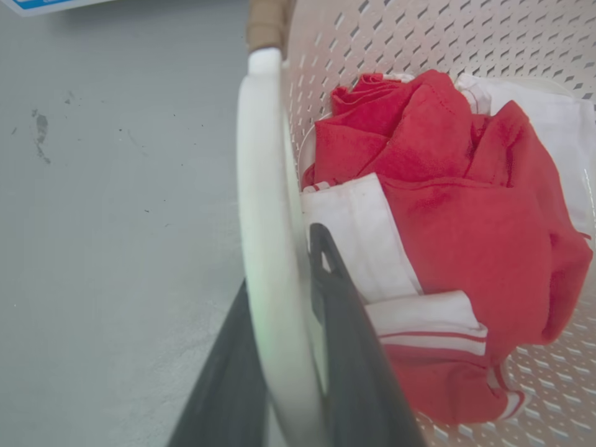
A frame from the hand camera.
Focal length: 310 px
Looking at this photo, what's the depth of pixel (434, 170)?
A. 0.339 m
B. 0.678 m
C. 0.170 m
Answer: C
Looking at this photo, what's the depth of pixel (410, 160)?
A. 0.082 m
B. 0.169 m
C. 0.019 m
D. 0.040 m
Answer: B
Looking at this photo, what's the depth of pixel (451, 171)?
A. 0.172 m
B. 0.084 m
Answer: A
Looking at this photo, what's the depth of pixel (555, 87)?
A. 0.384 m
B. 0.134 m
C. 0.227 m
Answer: C
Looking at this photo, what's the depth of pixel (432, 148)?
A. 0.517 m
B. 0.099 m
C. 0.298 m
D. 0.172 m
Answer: D
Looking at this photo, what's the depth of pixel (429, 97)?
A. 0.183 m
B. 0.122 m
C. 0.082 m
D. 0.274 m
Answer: A
